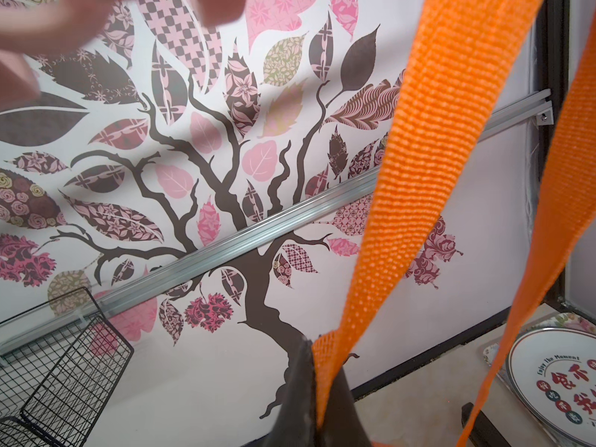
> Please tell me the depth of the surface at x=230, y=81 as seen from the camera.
35.7 cm
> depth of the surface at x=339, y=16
34.5 cm
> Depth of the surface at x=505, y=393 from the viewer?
44.7 cm
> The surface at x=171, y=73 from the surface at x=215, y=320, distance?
39.8 cm
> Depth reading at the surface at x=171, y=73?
34.4 cm
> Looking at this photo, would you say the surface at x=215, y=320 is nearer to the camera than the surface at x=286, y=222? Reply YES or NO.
NO
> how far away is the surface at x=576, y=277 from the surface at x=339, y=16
74.0 cm
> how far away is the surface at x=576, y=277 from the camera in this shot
54.8 cm
